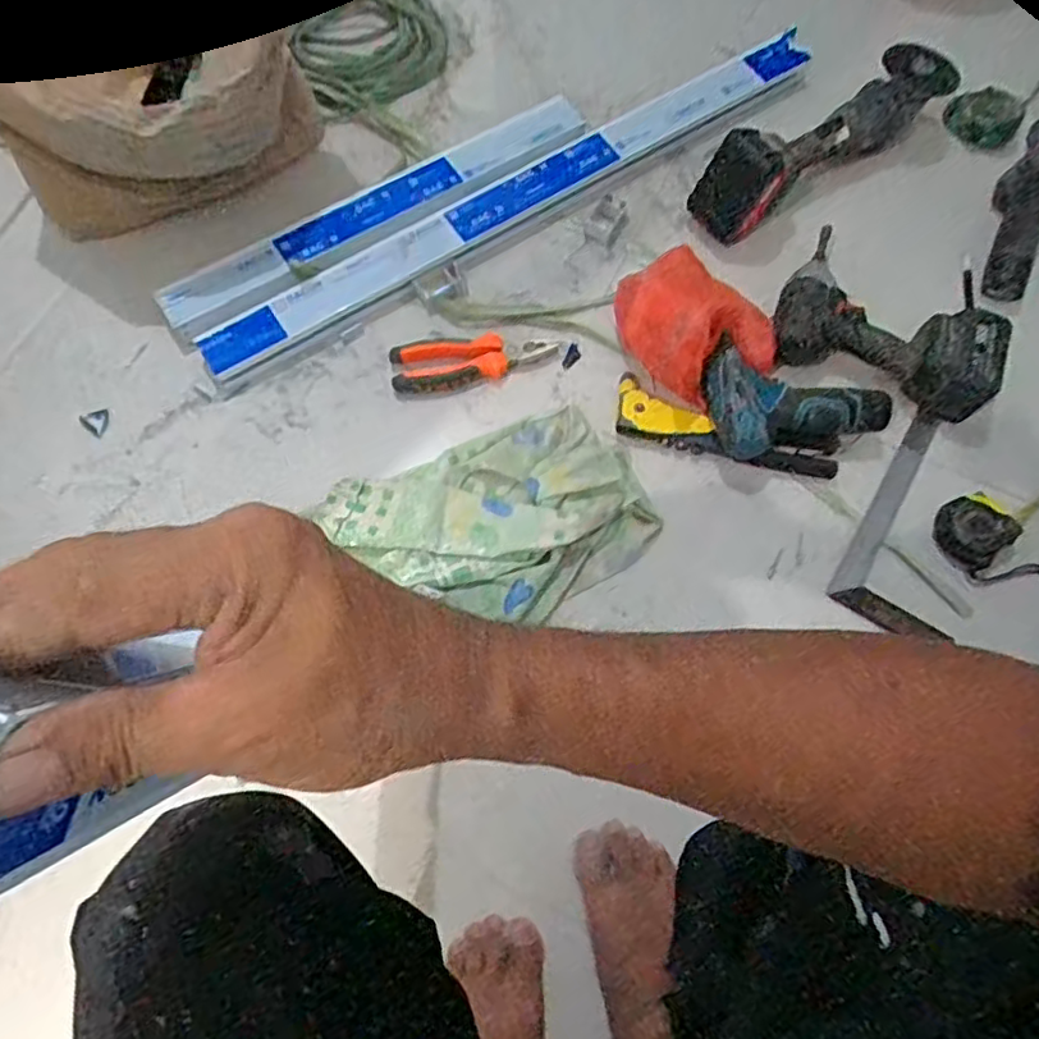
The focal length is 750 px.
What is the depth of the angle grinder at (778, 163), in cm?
92.9
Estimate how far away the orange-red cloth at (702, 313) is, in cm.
86.1
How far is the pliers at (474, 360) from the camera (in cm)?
88.8
